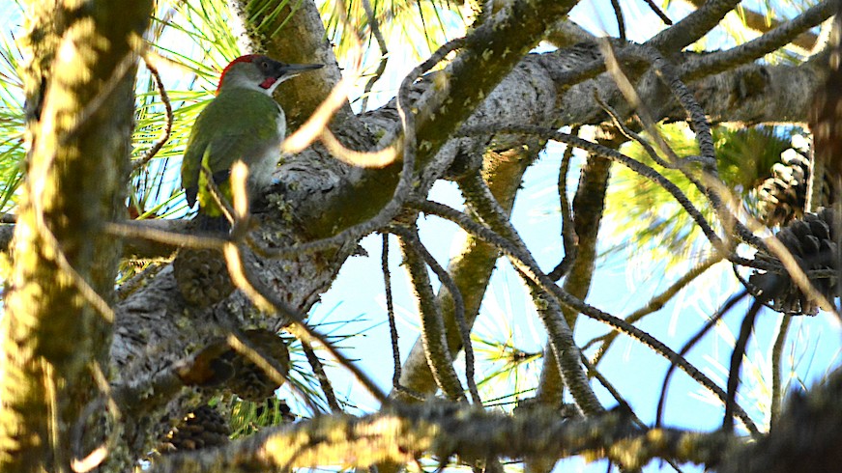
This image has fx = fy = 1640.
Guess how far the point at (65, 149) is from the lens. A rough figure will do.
96 centimetres.
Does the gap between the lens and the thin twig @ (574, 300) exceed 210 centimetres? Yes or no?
No.
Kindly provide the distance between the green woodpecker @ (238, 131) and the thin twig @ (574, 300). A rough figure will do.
48 centimetres.
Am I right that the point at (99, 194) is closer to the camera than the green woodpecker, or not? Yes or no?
Yes.
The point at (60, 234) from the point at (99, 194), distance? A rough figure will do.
3 centimetres.
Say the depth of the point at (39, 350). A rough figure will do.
99 centimetres.
